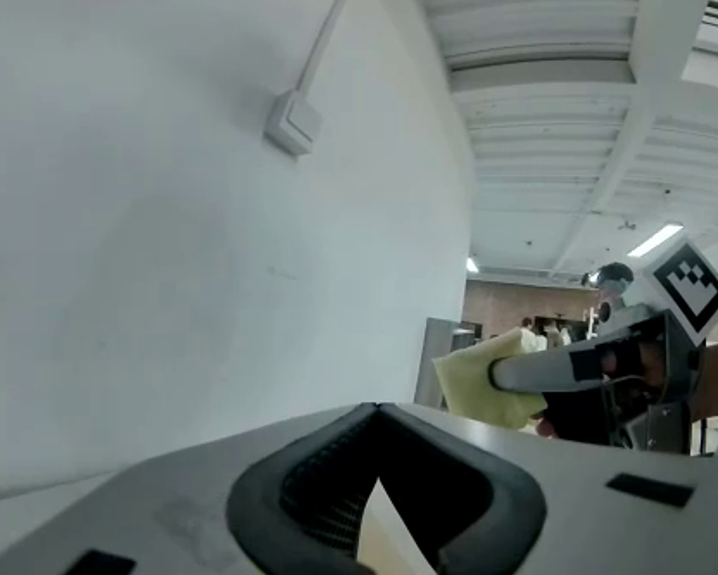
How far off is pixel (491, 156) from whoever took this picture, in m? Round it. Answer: 2.3m
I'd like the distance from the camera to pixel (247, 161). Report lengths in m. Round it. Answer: 0.4m
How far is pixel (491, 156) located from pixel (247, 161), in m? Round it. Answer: 2.7m
